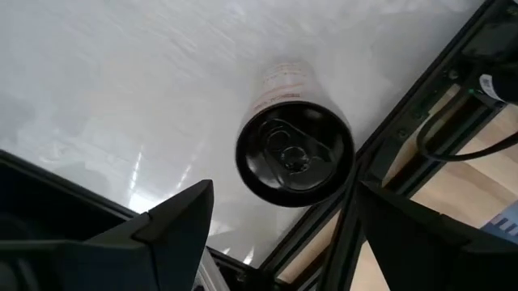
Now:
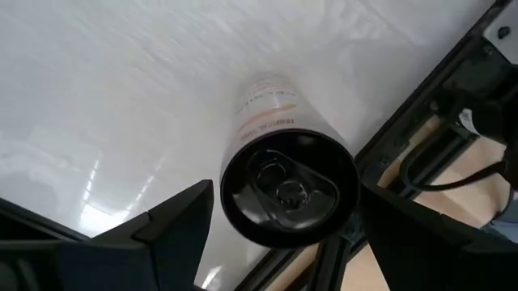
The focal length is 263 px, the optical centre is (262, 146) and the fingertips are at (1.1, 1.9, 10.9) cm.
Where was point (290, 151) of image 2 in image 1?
[293, 120]
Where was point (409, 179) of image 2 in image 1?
[430, 152]
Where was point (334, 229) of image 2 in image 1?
[334, 189]
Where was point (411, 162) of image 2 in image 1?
[433, 134]
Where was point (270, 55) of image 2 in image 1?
[289, 40]
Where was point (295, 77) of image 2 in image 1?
[313, 60]
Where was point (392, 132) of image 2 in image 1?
[410, 104]
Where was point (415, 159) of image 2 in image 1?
[437, 130]
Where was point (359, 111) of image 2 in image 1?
[377, 87]
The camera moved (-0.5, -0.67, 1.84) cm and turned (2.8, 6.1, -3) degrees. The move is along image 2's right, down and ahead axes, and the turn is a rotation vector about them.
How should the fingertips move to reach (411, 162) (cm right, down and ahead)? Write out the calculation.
Same point in image 1: (433, 134)
Lens distortion: small
Corrected for the turn = (433, 134) rotated by (-2.8, -6.1, 3) degrees = (396, 155)
Shift in x = 396 - 411 = -15 px
Pixels from centre = 396 - 262 = 134 px
Depth = (focal length · move right - pixels from centre · move ahead) / shift = (263 · (-0.5) - 134 · 1.84) / (-15) = (-131.5 - 246.56) / (-15) = -378.06 / (-15) = 25.2 cm
Right of the camera ≈ 14.4 cm
Down from the camera ≈ 1.6 cm
From the fingertips = (right, down, depth) - fingertips = (14.4, 1.6, 25.2) - (1.1, 1.9, 10.9) = (13.3, -0.3, 14.3) cm
If I closed now, would that point be between the fingertips? no
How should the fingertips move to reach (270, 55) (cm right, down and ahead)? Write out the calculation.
Same point in image 1: (289, 40)
Lens distortion: small
Corrected for the turn = (289, 40) rotated by (-2.8, -6.1, 3) degrees = (266, 56)
Shift in x = 266 - 270 = -4 px, too small to triangulate
Estimated depth ≈ 21.9 cm
Right of the camera = (x - centre x) · depth / focal length = (270 - 262) · 21.9 / 263 = 0.7 cm
Down from the camera = (y - centre y) · depth / focal length = (55 - 146) · 21.9 / 263 = -7.6 cm
From the fingertips = (right, down, depth) - fingertips = (0.7, -7.6, 21.9) - (1.1, 1.9, 10.9) = (-0.4, -9.5, 11.0) cm
If I closed now, would that point be between the fingertips? no
